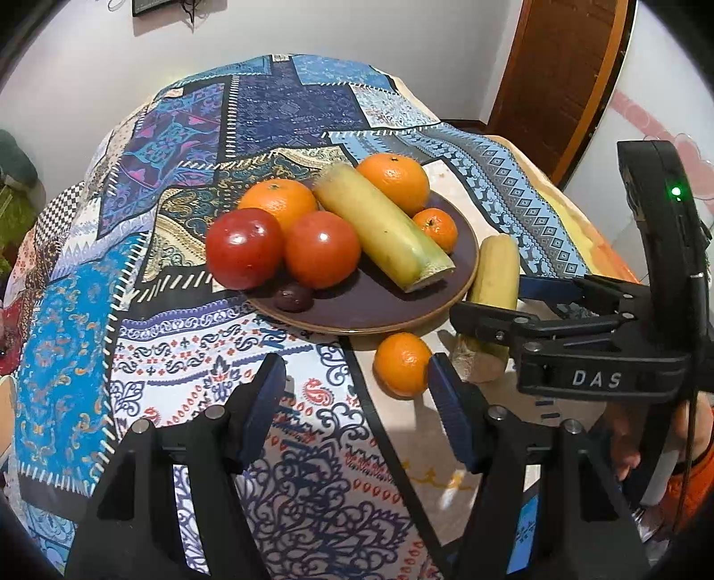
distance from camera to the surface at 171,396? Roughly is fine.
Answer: Roughly 0.13 meters from the viewpoint.
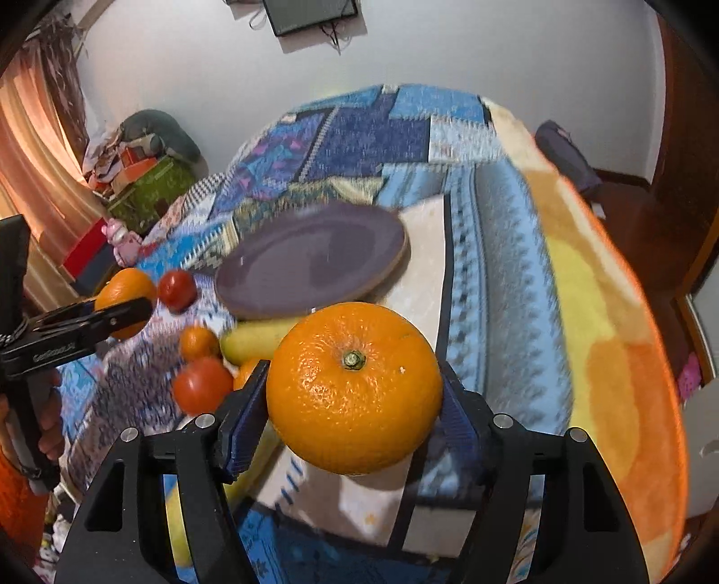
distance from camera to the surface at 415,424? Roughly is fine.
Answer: Roughly 0.08 meters from the viewpoint.
